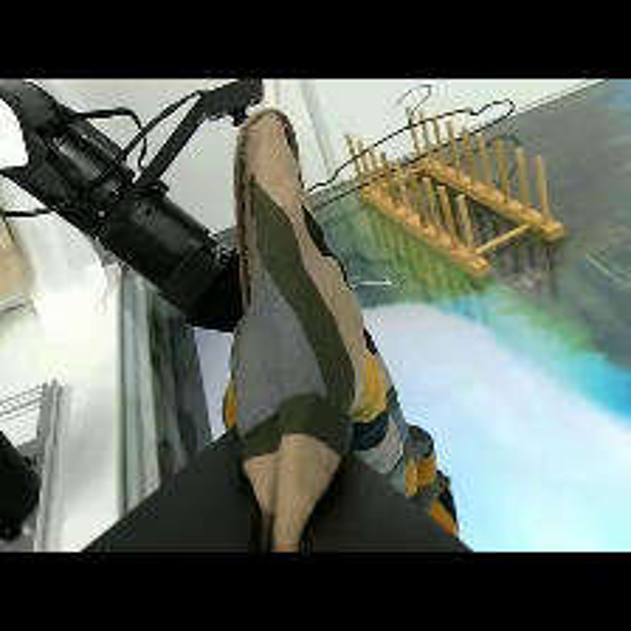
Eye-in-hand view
Between the spot at pixel column 46, row 291 and the spot at pixel column 592, row 178, the object deeper in the scene is the spot at pixel column 46, row 291.
Between the spot at pixel column 71, row 426 and the spot at pixel column 612, row 460, the one that comes first in depth is the spot at pixel column 612, row 460.
The depth at the spot at pixel column 621, row 350 is 24 inches.
The spot at pixel column 29, row 266 sits 43 inches from the camera.
The real-world distance between the spot at pixel column 592, row 178 and the spot at pixel column 71, row 426 is approximately 30 inches.
Relative to the camera, the spot at pixel column 435, row 291 sits at a depth of 31 inches.
Straight-line distance, the spot at pixel column 612, row 460 to the spot at pixel column 435, row 291: 12 inches.
